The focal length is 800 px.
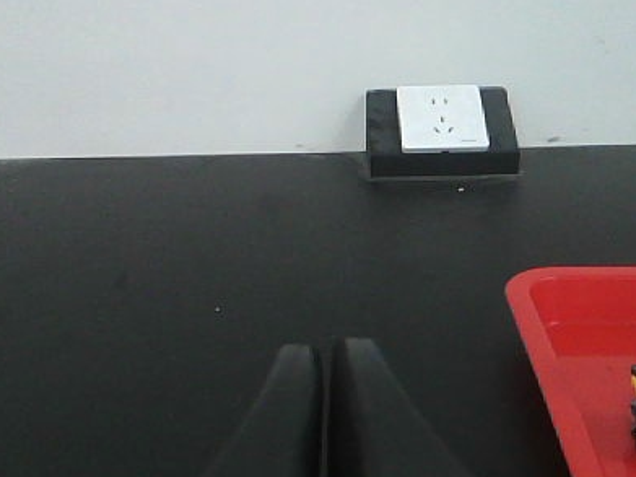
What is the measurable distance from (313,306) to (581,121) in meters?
0.455

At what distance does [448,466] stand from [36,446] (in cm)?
38.5

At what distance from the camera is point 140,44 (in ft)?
2.725

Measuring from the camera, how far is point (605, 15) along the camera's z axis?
0.812 meters

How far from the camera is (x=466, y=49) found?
828 mm

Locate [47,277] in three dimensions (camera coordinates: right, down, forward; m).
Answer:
(-0.203, 0.029, 0.610)

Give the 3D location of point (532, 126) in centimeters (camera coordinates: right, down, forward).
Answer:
(23.2, -12.1, 86.1)

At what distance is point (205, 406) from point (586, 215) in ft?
1.281

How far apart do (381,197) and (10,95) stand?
418mm

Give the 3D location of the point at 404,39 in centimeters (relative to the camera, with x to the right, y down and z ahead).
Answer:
(9.0, -20.6, 82.4)

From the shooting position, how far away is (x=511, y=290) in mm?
491

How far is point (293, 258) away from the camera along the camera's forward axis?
624 mm

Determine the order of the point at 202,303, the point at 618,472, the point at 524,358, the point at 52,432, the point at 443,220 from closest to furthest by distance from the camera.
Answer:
the point at 618,472 → the point at 52,432 → the point at 524,358 → the point at 202,303 → the point at 443,220

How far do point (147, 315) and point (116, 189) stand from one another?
0.262 meters

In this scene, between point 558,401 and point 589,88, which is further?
point 589,88

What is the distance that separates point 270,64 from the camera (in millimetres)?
837

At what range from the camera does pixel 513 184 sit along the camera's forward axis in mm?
761

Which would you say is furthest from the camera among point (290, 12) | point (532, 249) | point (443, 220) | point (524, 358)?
point (290, 12)

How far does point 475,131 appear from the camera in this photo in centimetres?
79.1

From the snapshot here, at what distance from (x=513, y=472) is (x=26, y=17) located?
674 millimetres

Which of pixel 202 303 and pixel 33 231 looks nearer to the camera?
pixel 202 303

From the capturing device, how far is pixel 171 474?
1.322 ft

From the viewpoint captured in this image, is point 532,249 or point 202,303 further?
point 532,249
